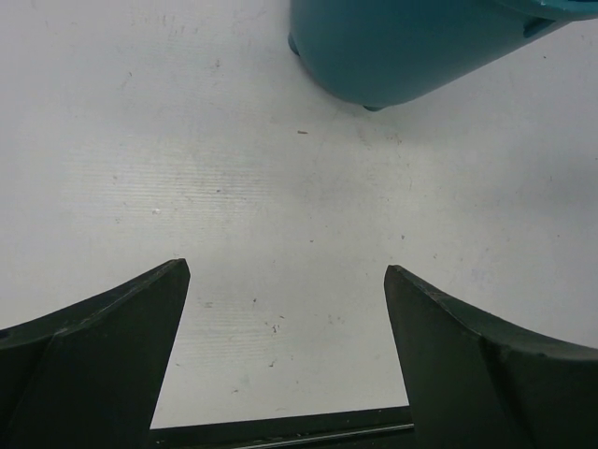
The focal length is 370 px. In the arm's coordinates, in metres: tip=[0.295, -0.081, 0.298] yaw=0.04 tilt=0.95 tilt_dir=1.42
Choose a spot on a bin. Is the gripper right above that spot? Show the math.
Bin: pixel (402, 48)
Going straight down, the gripper lands at: (233, 252)
Error right in the picture ~ 0.115 m
Error up in the picture ~ 0.165 m
Picture right, in the arm's axes = (cos(yaw), sin(yaw)) = (cos(0.04), sin(0.04)) = (0.999, 0.040)
Picture up, in the arm's axes = (-sin(yaw), cos(yaw)) = (-0.040, 0.999)
Move = error right * picture right + error up * picture up = 0.115 * (0.999, 0.040) + 0.165 * (-0.040, 0.999) = (0.108, 0.169) m
Goal = tip + move = (0.295, -0.081) + (0.108, 0.169) = (0.403, 0.088) m
Distance to move = sqrt(0.108**2 + 0.169**2) = 0.201 m
Lined up (within 0.02 m)? 0.201 >= 0.02, so no
